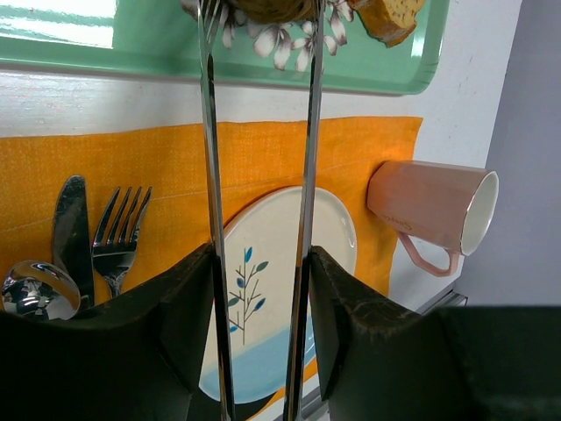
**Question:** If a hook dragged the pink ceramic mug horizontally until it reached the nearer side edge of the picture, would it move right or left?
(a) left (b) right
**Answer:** (b) right

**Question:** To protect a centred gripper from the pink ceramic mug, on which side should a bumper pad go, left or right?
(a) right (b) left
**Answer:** (a) right

